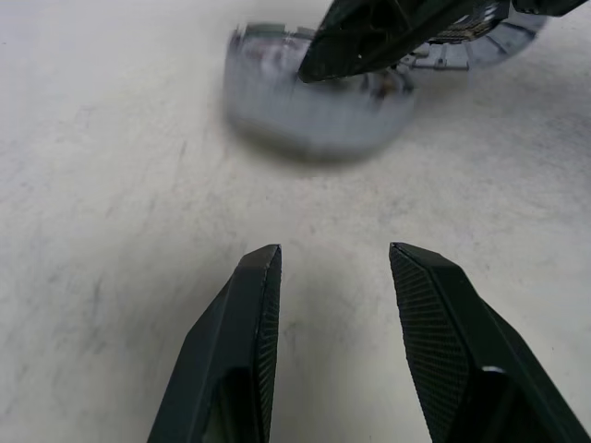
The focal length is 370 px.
Okay, the spot at (584, 176) versus the spot at (462, 378): which one's closer to the camera? spot at (462, 378)
Okay, the spot at (58, 365) versus the spot at (272, 194): which one's closer to the camera? spot at (58, 365)
If I'm looking through this camera, how far away is the spot at (128, 221)? (Unit: centimeters) 16.0
For the log: distance between the spot at (272, 194) and the spot at (462, 378)? (Unit: centimeters) 12.4
For this image, determine the depth of the spot at (271, 40). (Unit: centimeters) 16.4
